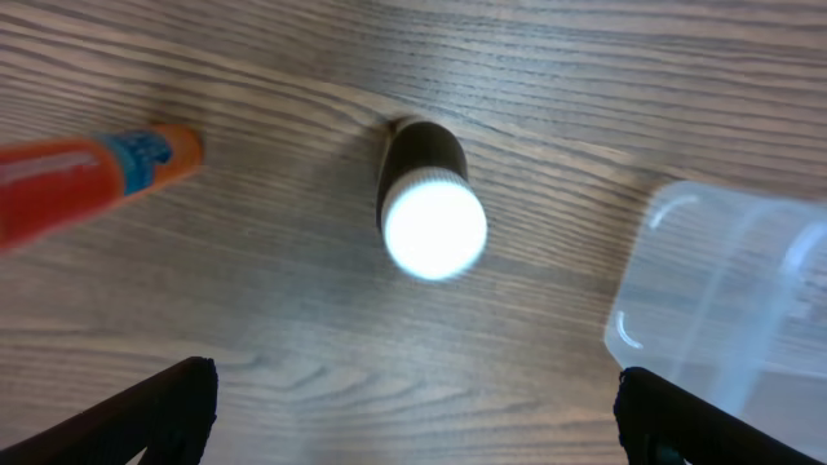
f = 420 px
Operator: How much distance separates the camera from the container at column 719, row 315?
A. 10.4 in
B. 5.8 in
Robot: A
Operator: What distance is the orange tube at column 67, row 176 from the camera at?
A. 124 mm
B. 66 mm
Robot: A
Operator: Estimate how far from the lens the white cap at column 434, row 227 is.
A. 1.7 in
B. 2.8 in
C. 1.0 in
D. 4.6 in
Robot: D
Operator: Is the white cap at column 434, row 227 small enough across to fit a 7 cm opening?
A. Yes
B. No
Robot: A
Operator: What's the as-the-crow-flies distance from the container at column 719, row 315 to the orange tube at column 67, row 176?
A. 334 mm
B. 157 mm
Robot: A
